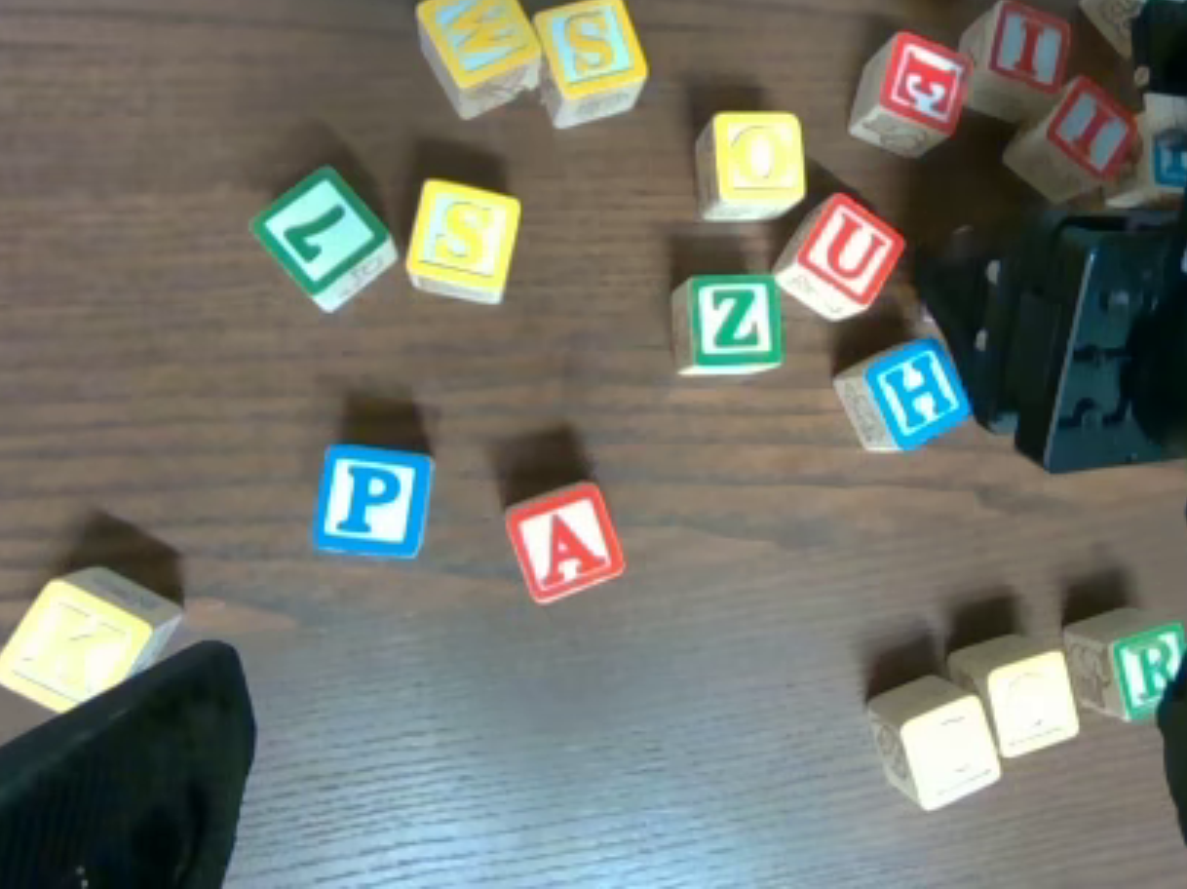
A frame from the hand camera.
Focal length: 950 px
If tape were laid horizontally from the left edge of the picture, which would it reach only using more tape, the cube located at <463, 244> or the wooden block located at <931, 729>?
the wooden block
Which side of the frame, right or left, would you cut away to lose the wooden block located at <931, 729> while keeping the cube located at <463, 244>?
right
